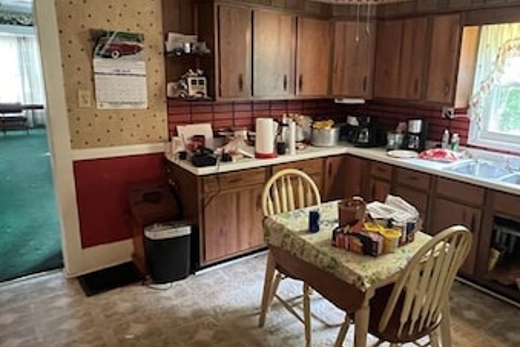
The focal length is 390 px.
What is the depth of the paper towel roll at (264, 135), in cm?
329.5
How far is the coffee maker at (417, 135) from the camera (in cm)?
372.3
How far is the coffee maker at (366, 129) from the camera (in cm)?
399.4
